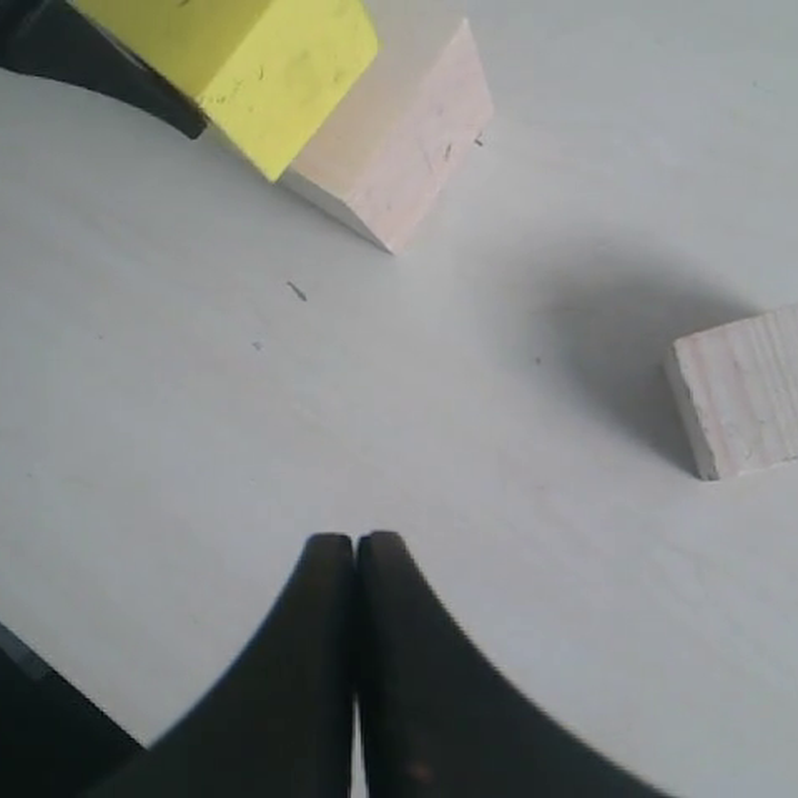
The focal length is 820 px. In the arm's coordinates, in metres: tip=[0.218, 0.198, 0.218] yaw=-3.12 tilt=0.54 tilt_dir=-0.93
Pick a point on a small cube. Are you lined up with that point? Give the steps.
Small cube: pixel (763, 386)
Spot straight below the gripper: (522, 490)
Offset right in the image ~ 0.084 m
Offset up in the image ~ 0.041 m
Image right, in the arm's axes = (cos(yaw), sin(yaw)) = (cos(-3.12), sin(-3.12)) = (-1.000, -0.022)
Image up, in the arm's axes = (-sin(yaw), cos(yaw)) = (0.022, -1.000)
Move = offset right * image right + offset up * image up = 0.084 * (-1.000, -0.022) + 0.041 * (0.022, -1.000) = (-0.083, -0.043) m
Target = tip + move = (0.218, 0.198) + (-0.083, -0.043) = (0.135, 0.155) m
Length of the move = sqrt((-0.083)**2 + (-0.043)**2) = 0.093 m
Lined up (within 0.02 m)? 0.093 >= 0.02, so no
